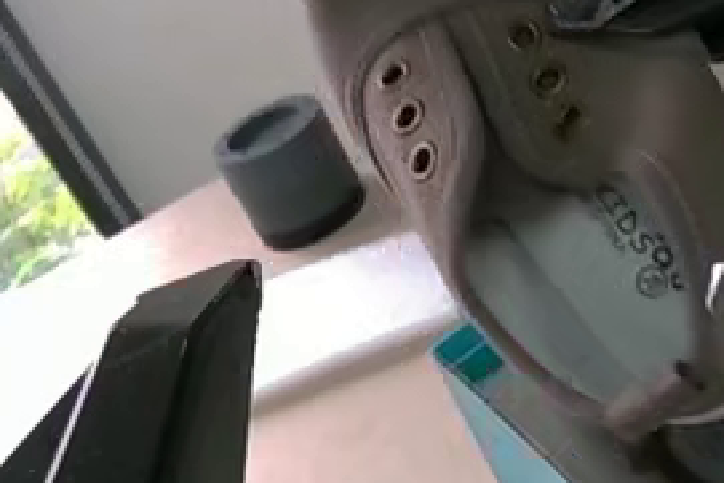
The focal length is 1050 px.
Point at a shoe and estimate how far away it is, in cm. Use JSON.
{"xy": [570, 177], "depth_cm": 18.8}
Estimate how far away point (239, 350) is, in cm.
8.8
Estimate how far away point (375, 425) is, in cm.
38.8
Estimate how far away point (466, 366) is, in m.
0.23
